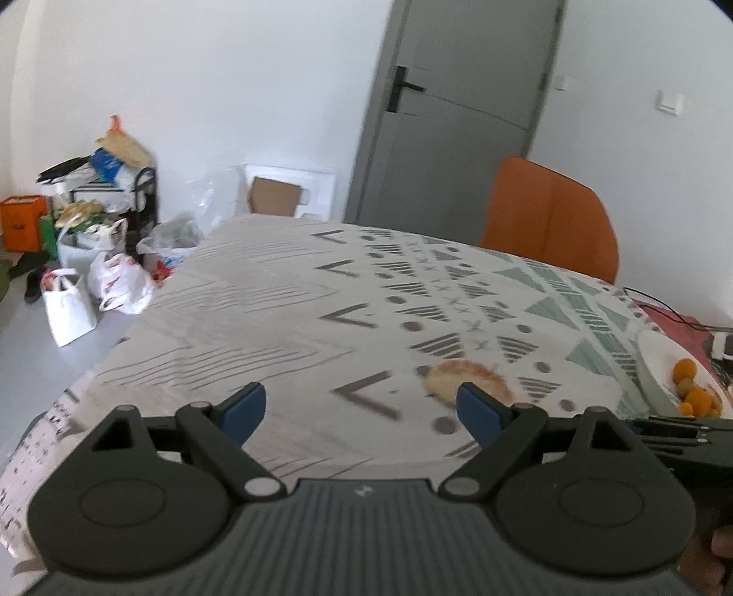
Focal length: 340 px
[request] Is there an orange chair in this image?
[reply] Yes.
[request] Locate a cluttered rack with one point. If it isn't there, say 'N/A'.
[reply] column 144, row 200
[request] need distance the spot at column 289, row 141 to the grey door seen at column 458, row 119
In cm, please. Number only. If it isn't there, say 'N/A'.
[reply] 82
